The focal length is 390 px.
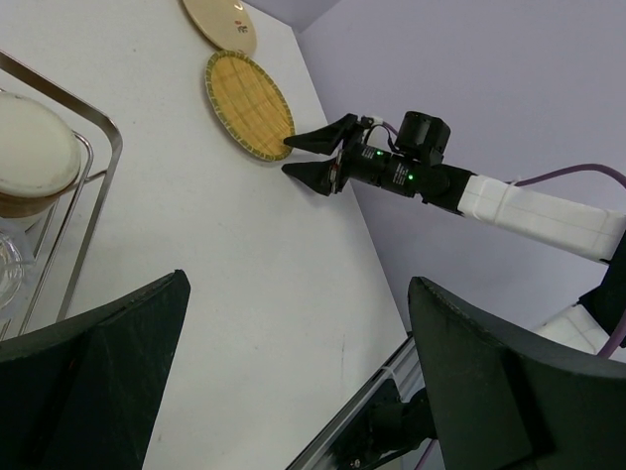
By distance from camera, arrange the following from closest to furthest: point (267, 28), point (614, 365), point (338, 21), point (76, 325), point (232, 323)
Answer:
1. point (614, 365)
2. point (76, 325)
3. point (232, 323)
4. point (267, 28)
5. point (338, 21)

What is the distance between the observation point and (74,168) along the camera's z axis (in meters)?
0.244

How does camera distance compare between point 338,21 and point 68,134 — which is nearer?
point 68,134

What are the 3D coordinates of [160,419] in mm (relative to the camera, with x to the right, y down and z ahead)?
(-137, 166, 345)

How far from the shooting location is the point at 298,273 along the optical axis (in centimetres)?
57.1

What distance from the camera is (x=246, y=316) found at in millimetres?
466

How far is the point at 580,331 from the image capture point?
0.416 meters

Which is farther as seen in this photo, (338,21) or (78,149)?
(338,21)

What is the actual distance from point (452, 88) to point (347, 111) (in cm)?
22.1

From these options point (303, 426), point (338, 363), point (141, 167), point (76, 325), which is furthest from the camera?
point (338, 363)

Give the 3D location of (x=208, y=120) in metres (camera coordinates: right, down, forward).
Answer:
(-0.141, -0.155, 0.526)

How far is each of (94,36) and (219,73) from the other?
0.559 ft

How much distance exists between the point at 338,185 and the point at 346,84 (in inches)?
12.98

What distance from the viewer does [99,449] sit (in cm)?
8.9

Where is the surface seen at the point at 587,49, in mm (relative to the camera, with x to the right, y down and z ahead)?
(433, -293, 607)

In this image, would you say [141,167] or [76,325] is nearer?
[76,325]

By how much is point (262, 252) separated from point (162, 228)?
0.488 ft

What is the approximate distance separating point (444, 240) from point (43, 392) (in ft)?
2.513

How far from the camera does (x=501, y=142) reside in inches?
27.22

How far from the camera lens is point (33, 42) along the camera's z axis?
365 millimetres

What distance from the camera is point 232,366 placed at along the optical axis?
0.425 metres

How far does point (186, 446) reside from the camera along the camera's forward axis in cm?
35.5

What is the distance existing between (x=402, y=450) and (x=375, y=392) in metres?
0.096
